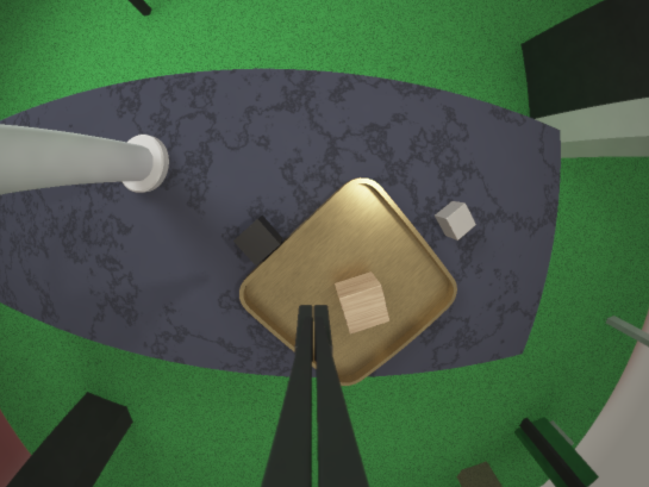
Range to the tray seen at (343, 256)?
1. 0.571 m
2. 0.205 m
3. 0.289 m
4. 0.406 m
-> 4.
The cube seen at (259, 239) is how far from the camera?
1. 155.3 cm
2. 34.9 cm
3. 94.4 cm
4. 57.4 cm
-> 2.
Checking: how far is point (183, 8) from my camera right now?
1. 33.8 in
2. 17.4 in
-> 1.
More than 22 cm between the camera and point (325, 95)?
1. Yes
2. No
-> 1.
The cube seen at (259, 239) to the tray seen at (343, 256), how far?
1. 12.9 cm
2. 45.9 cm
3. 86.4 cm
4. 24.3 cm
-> 1.
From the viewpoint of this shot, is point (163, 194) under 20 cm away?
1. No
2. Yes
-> 1.
